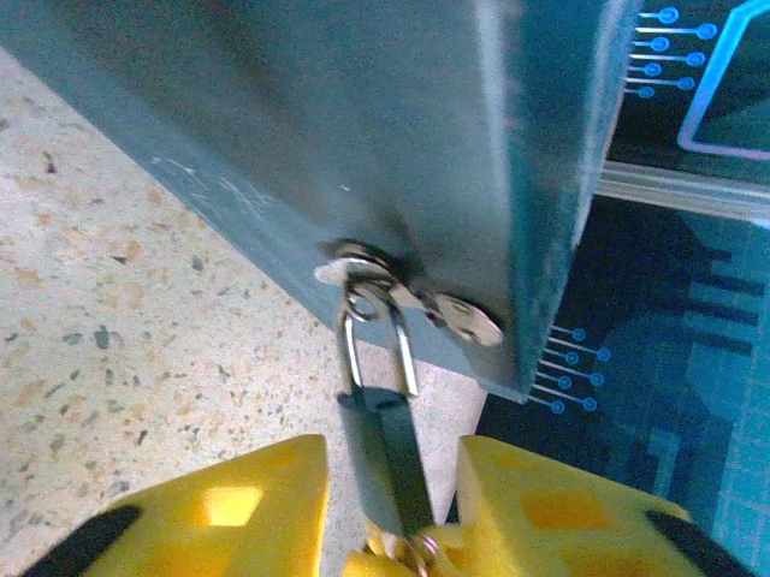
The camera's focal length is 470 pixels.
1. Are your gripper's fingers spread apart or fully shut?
Spread apart
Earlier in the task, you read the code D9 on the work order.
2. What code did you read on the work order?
D9
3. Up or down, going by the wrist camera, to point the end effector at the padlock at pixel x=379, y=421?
up
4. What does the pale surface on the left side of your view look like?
Speckled, like terrazzo
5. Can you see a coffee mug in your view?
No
